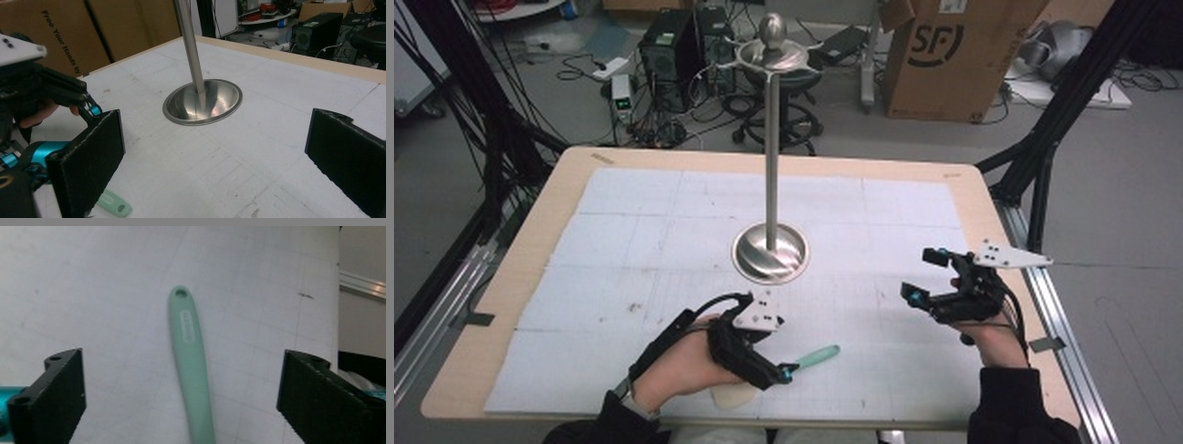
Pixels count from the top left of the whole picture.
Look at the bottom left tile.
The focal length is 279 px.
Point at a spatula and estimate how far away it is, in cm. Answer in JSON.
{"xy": [192, 367], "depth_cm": 16.0}
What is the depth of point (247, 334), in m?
0.18
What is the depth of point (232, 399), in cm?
15.8
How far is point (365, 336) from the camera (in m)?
0.99
